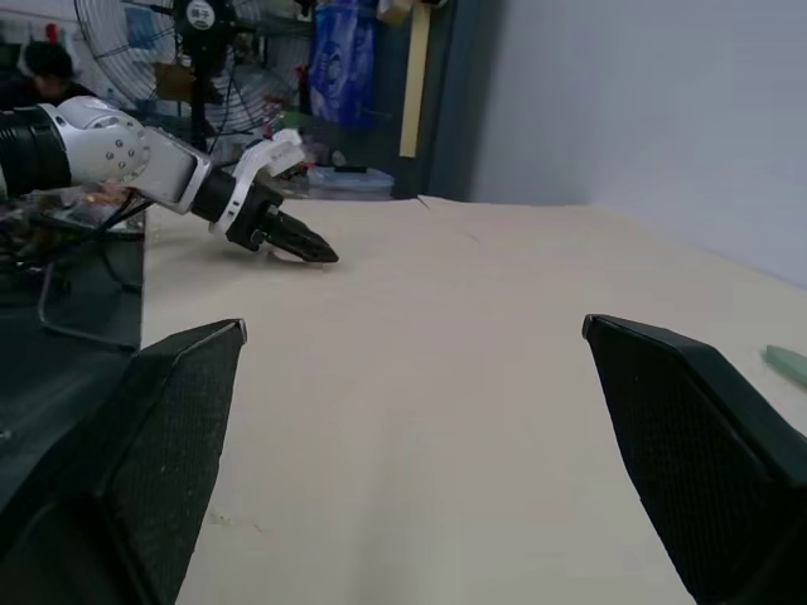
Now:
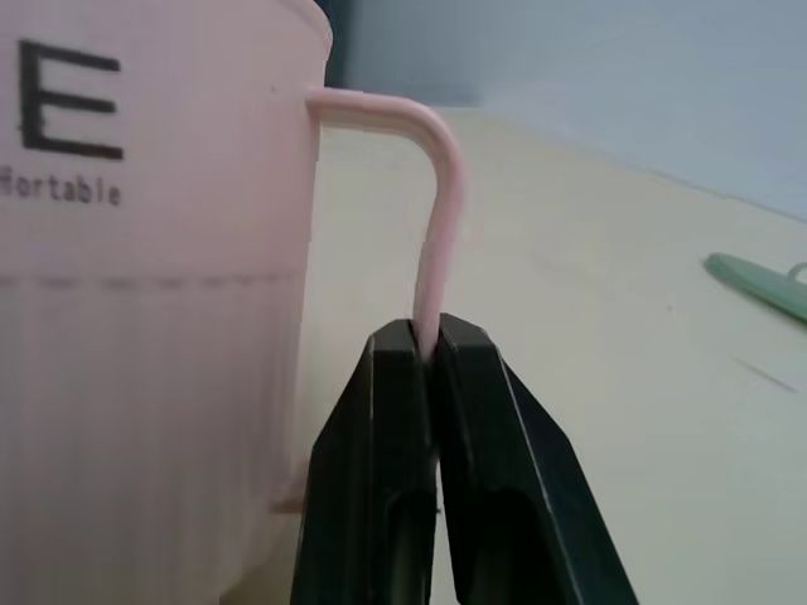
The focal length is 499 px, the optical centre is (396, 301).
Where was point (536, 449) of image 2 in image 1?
on the gripper
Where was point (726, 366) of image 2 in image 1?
hidden
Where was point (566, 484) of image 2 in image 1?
on the gripper
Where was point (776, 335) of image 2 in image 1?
out of view
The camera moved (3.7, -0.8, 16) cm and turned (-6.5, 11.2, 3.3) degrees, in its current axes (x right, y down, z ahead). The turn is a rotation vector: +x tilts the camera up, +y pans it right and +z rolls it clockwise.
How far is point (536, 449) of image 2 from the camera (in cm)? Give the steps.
Match in image 1: it moves with the camera, so can't triangulate
Depth ≈ 6.2 cm
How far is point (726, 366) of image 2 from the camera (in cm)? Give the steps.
Match in image 1: hidden, so can't triangulate
Depth ≈ 23.9 cm
